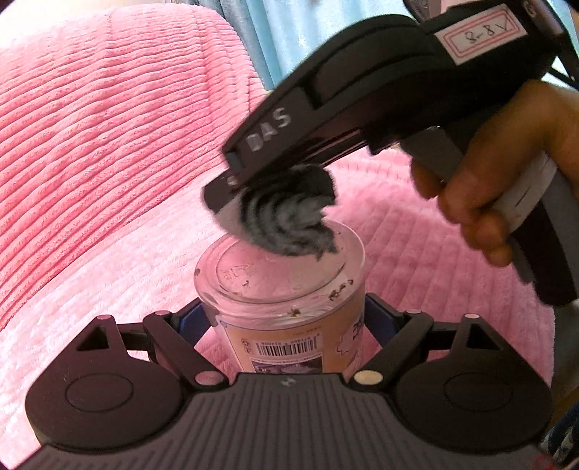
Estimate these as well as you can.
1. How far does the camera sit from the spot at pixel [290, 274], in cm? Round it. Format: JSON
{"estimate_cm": 11}
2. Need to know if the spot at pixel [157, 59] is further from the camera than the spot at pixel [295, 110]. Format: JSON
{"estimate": true}
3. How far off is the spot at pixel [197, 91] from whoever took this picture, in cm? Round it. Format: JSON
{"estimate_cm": 48}
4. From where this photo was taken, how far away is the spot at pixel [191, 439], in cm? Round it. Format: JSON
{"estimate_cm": 4}
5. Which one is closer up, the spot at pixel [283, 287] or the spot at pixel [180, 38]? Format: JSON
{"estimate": "spot at pixel [283, 287]"}
